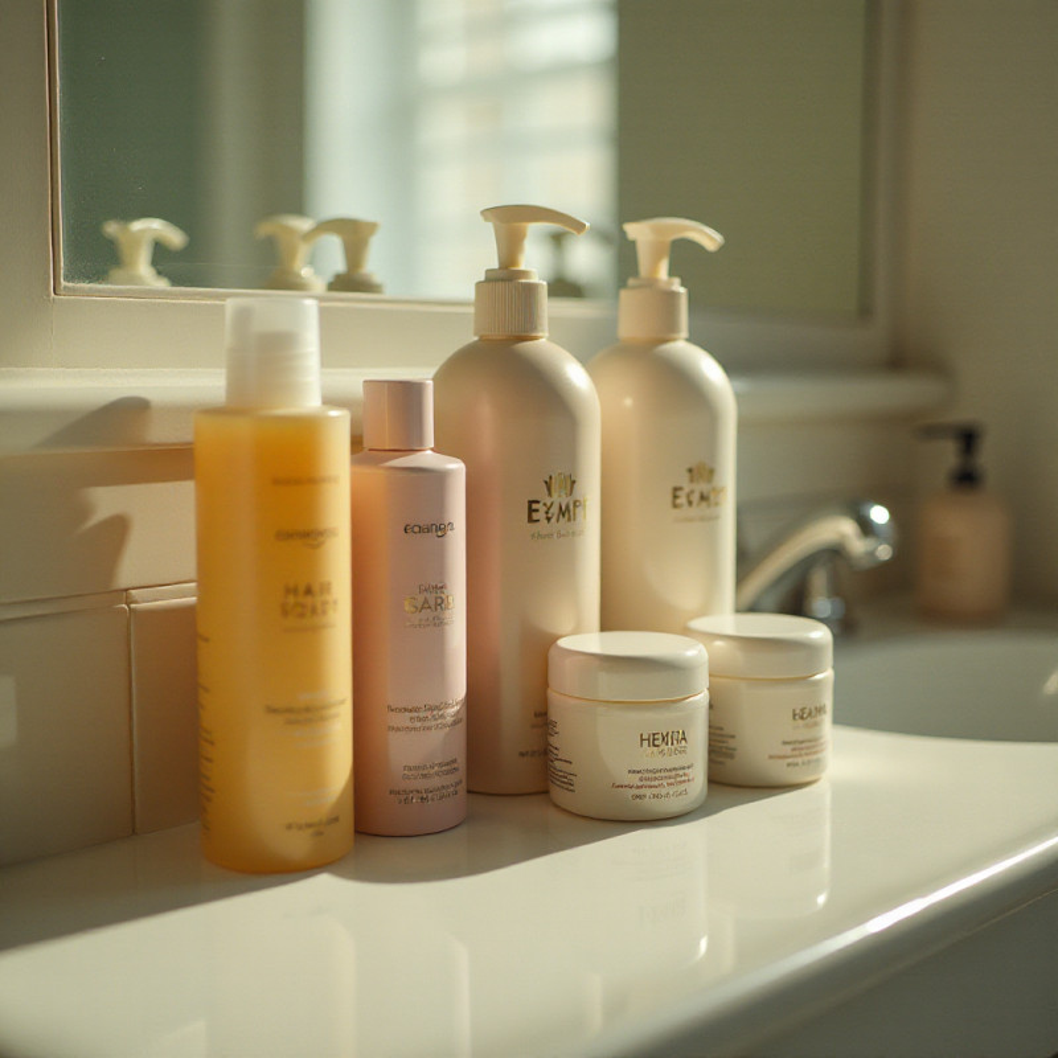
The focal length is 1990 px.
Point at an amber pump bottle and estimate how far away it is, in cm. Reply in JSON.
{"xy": [274, 601], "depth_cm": 69.3}
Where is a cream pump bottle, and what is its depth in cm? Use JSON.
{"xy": [521, 504], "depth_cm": 77.2}
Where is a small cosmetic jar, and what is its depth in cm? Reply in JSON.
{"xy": [627, 725], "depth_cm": 75.0}
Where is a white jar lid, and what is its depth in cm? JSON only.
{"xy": [627, 667], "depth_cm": 74.9}
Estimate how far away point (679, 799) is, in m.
0.764
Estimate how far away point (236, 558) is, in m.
0.692
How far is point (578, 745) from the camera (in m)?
0.759
